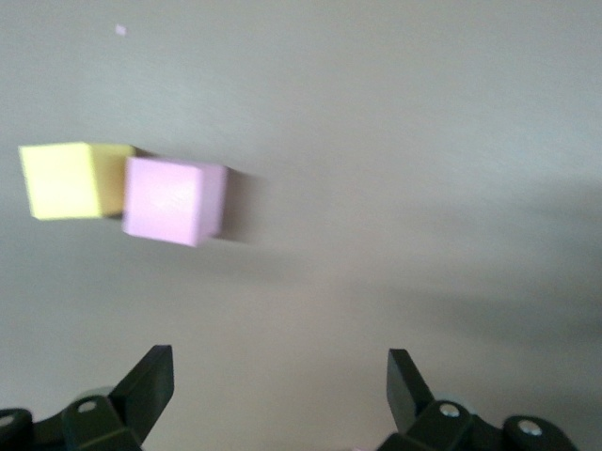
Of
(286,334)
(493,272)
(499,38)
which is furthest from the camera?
(286,334)

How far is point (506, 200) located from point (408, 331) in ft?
0.484

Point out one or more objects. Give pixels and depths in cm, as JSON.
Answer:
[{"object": "pink block", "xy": [174, 200], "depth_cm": 29.0}]

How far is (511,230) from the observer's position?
0.319 m

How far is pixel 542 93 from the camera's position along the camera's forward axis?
29.7 centimetres

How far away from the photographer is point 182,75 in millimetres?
330

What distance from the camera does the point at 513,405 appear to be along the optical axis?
1.139ft

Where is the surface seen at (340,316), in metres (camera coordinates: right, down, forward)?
(0.035, 0.084, 0.352)

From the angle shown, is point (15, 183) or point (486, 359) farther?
point (15, 183)

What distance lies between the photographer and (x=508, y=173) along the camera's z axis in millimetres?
311

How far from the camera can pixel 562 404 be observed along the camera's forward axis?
0.341 metres

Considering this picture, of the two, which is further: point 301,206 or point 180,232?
point 301,206

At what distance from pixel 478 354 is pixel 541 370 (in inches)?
2.32

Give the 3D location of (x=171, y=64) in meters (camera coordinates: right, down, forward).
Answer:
(-0.120, -0.150, 0.329)

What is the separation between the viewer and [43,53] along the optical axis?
0.342m

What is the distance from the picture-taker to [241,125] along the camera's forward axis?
1.088 feet

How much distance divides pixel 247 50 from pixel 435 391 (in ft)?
1.196

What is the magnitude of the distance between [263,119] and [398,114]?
118mm
